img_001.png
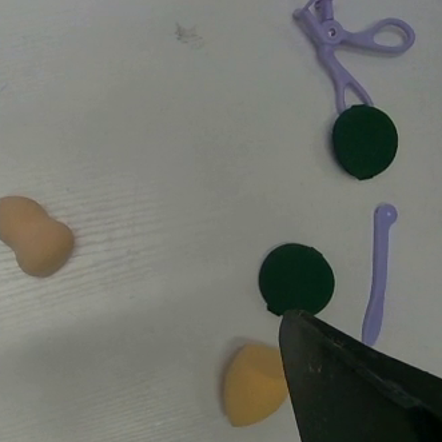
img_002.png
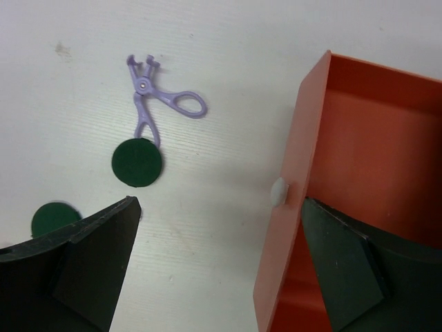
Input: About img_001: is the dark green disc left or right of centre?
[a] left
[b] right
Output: b
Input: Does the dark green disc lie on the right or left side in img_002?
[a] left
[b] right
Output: a
